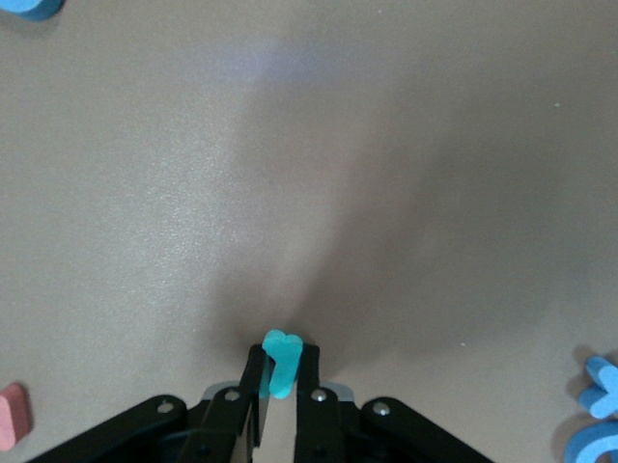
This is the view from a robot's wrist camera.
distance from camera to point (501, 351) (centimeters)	15.9
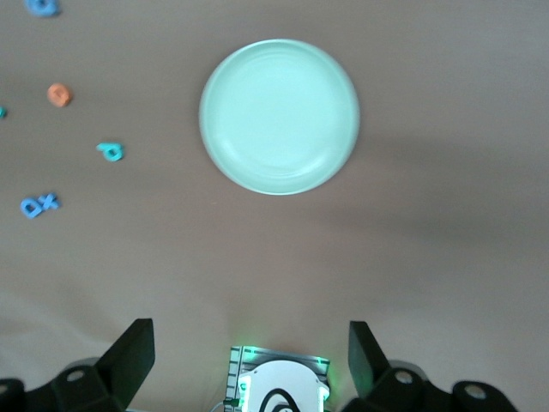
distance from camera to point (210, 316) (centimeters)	61.8
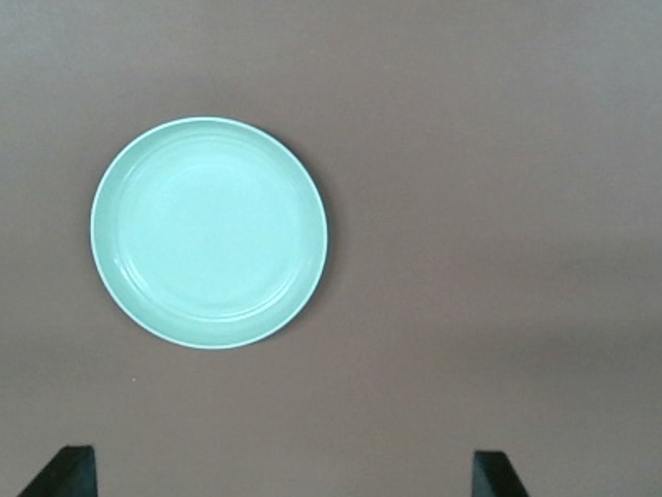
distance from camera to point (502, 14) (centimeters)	51.7
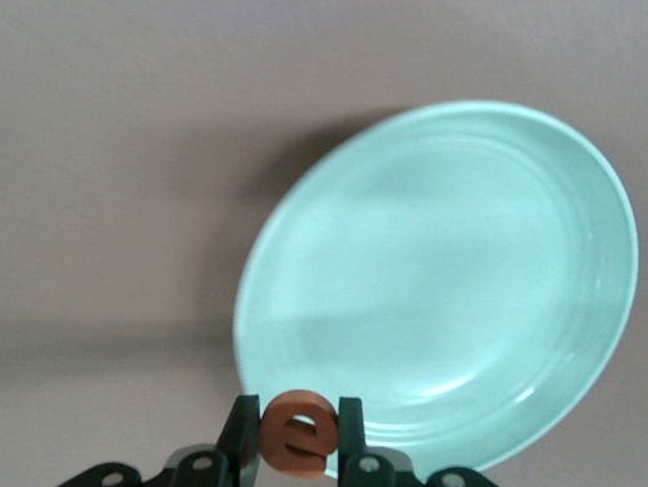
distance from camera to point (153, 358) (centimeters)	23.7
